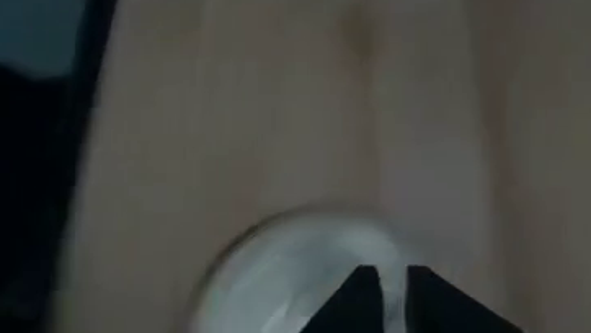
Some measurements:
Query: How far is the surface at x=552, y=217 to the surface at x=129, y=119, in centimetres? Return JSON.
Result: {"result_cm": 20.6}
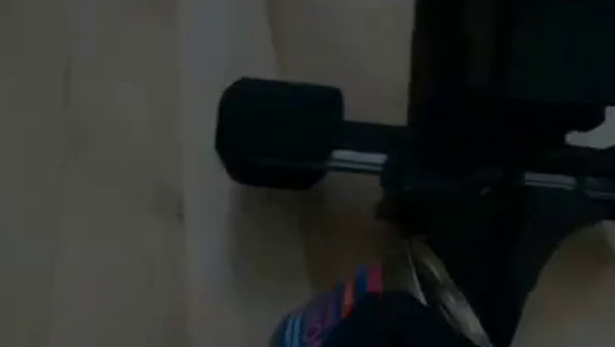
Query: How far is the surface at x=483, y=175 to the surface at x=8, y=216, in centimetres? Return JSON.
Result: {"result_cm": 16.6}
